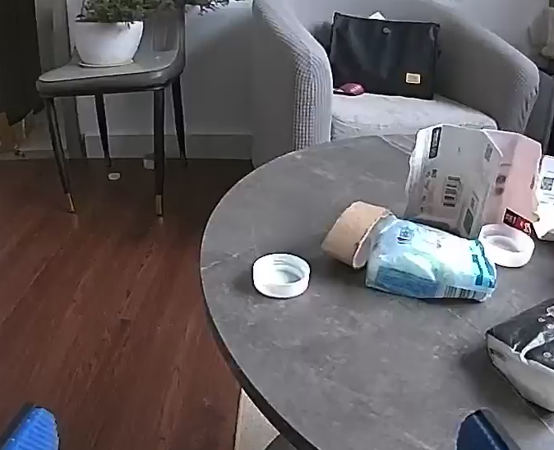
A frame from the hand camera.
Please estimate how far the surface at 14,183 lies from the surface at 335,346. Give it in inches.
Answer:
71.7 in.
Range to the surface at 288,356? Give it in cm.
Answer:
22.9 cm.
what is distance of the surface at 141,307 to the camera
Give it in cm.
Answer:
108.6 cm.
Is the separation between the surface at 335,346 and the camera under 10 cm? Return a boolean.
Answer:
False
